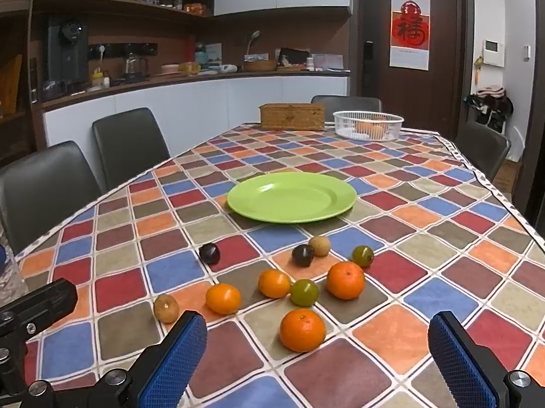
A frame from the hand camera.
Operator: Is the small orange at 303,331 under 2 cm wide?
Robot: No
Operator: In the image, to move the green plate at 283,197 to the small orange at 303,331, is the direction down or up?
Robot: Down
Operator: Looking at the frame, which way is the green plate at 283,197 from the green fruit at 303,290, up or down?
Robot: Up
